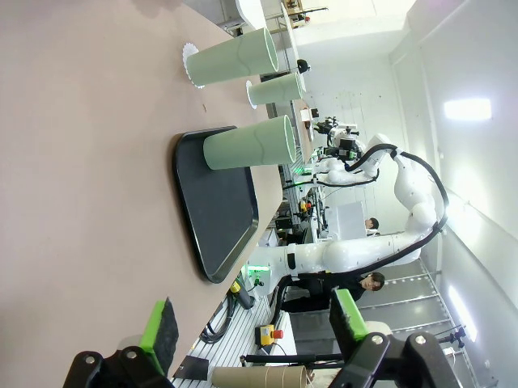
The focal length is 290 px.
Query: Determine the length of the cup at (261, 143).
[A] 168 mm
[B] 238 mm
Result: [A] 168 mm
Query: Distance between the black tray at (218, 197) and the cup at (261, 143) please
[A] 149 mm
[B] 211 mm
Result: [A] 149 mm
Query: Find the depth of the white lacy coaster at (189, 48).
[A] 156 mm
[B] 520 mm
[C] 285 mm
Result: [B] 520 mm
